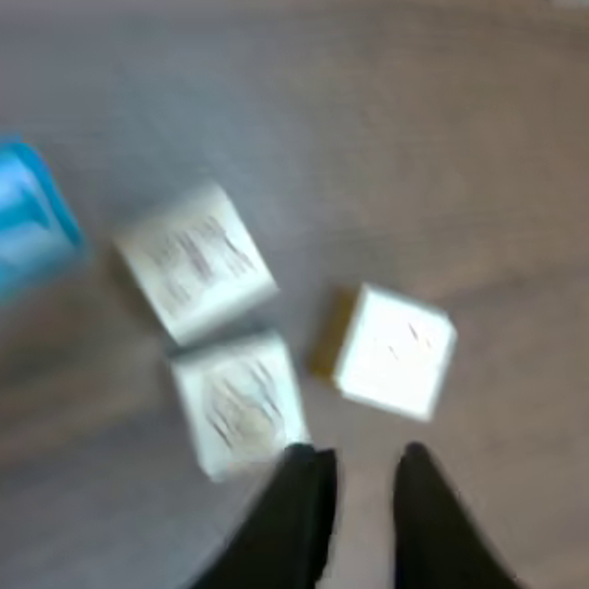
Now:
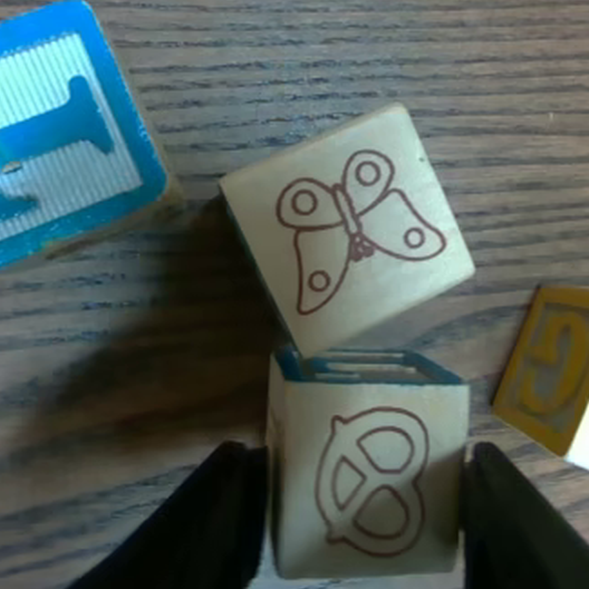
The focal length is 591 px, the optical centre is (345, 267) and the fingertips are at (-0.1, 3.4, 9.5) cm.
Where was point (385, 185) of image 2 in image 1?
[215, 236]
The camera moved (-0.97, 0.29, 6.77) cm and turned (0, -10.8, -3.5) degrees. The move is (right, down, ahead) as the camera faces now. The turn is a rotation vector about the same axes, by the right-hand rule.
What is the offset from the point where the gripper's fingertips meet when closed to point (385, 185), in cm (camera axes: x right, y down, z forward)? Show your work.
Same point in image 1: (215, 236)
Lens distortion: small
Corrected for the turn = (215, 236) rotated by (0, 10.8, 3.5) degrees = (330, 232)
Disparity in x = 330 − 385 = -55 px
Pixels from centre = 330 − 345 = -15 px
Depth = (focal length × move right − pixels from centre × move ahead) / disparity = (591 × (-0.97) − (-15) × 6.77) / (-55) = (-573.27 − (-101.55)) / (-55) = -471.72 / (-55) = 8.6 cm
Right of the camera = (x − centre x) × depth / focal length = (385 − 345) × 8.6 / 591 = 0.6 cm
Down from the camera = (y − centre y) × depth / focal length = (185 − 267) × 8.6 / 591 = -1.2 cm
Offset = (right, down, depth) − fingertips = (0.6, -1.2, 8.6) − (-0.1, 3.4, 9.5) = (0.7, -4.6, -0.9) cm
Between the fingers? no
